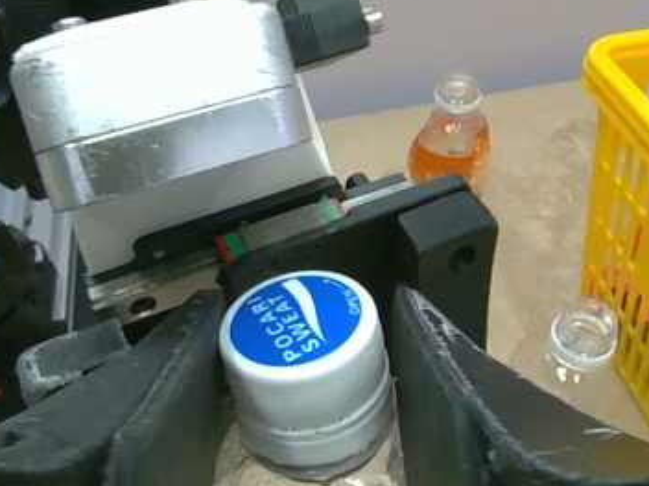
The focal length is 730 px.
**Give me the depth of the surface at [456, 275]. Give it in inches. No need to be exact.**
6 inches

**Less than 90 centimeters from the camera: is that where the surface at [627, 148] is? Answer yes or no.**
yes

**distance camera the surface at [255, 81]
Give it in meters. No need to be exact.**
0.11 meters

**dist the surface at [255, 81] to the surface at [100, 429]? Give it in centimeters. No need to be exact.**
6 centimeters

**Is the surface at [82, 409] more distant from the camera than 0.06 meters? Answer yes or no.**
yes

